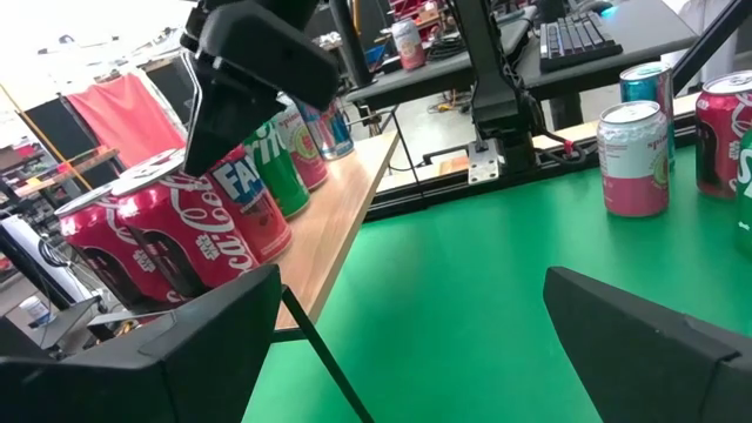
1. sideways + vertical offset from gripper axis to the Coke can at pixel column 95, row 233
22.3 cm left and 5.4 cm down
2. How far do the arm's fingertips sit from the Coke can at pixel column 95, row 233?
28.2 cm
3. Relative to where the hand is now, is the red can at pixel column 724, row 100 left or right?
right
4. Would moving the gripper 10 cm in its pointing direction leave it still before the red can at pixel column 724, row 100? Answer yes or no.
yes
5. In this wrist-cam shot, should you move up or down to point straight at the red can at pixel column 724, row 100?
up
